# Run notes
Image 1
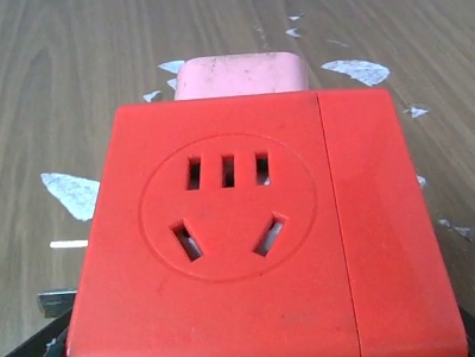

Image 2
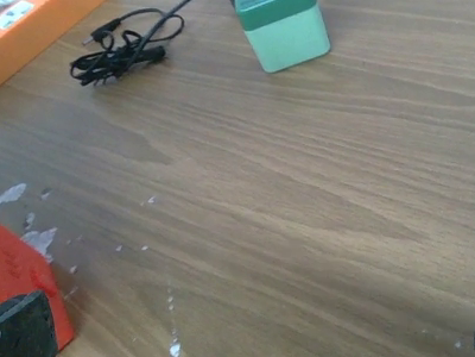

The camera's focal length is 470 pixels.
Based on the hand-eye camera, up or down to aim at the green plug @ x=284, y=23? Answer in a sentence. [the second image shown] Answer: To point straight at the green plug @ x=284, y=23, the robot's hand shifts in its camera picture up.
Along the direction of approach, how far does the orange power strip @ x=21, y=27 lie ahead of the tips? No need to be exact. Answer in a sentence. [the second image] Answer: Measured along the approach axis, the fingertips are short of the orange power strip @ x=21, y=27 by 326 mm.
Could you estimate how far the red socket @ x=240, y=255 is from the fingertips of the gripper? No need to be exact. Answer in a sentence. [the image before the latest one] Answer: The gap from the gripper tips to the red socket @ x=240, y=255 is around 28 mm.
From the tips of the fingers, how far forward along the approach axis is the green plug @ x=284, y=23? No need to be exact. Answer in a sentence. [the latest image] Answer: Along where the gripper points, the separation between its tips and the green plug @ x=284, y=23 is 177 mm.
